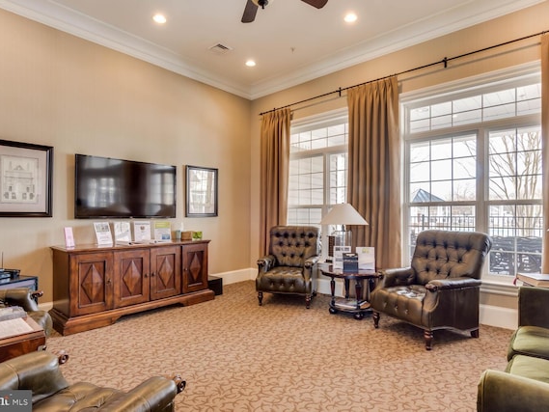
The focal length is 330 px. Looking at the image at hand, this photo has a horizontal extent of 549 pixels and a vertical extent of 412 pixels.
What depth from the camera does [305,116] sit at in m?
5.52

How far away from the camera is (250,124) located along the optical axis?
6.33 m

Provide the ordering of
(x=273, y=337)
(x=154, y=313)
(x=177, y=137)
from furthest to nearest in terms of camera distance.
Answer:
(x=177, y=137), (x=154, y=313), (x=273, y=337)

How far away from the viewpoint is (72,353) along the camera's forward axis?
9.74 ft

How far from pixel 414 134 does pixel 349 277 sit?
84.1 inches

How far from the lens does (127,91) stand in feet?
15.0

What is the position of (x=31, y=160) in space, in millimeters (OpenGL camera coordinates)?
(-2738, 511, -3697)

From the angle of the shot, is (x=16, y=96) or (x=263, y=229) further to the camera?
(x=263, y=229)

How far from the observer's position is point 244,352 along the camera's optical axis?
3006 mm

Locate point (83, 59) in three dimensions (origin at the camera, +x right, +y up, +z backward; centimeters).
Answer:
(-242, 185, -415)

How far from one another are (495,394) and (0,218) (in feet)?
14.6

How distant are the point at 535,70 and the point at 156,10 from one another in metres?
4.27

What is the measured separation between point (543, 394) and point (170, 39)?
5115 mm

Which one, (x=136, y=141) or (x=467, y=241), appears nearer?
(x=467, y=241)

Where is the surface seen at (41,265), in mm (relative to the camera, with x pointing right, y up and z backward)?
(-2696, -691, -3791)

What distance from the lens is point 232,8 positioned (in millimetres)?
3853

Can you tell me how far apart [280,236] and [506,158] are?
10.1 feet

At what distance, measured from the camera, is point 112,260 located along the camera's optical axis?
3.79 metres

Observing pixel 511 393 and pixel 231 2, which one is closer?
pixel 511 393

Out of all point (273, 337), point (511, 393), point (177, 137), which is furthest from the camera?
point (177, 137)

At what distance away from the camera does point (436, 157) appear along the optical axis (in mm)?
4300

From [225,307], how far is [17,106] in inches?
134

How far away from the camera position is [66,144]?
13.1ft
